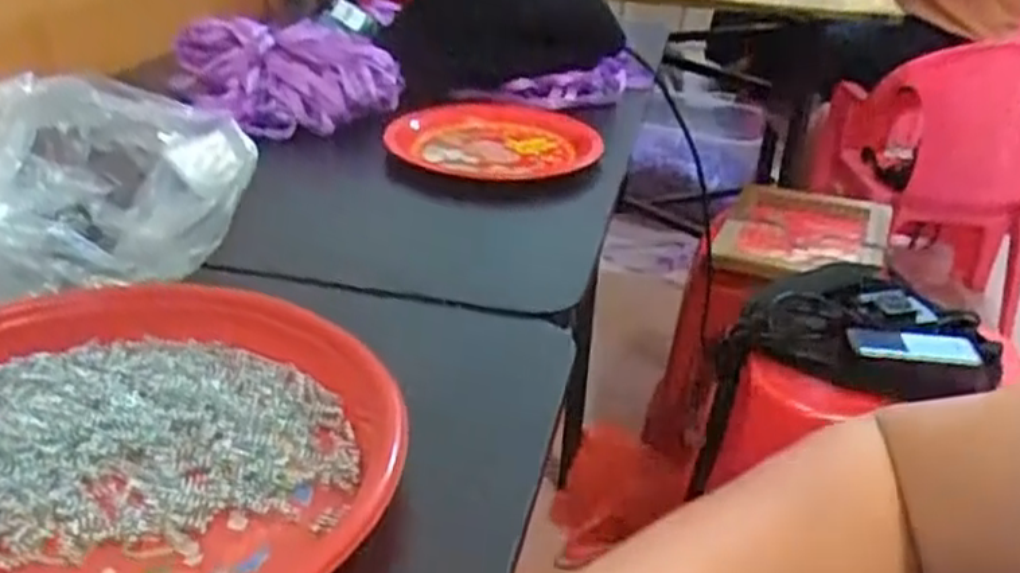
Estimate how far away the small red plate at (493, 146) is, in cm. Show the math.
Edges: (383, 142), (604, 142)
Actual span ≈ 17.6 cm
Span in the image = 604 - 383 = 221 px
Focal length ≈ 930 px
Depth = focal length * actual span / span in the image = 930 * 17.6 / 221 = 74.1 cm
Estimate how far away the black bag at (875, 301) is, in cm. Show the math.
Edges: (720, 340), (1002, 374)
Actual span ≈ 32.8 cm
Span in the image = sqrt((1002 - 720)^2 + (374 - 340)^2) = 284 px
Depth = focal length * actual span / span in the image = 930 * 32.8 / 284 = 107.4 cm
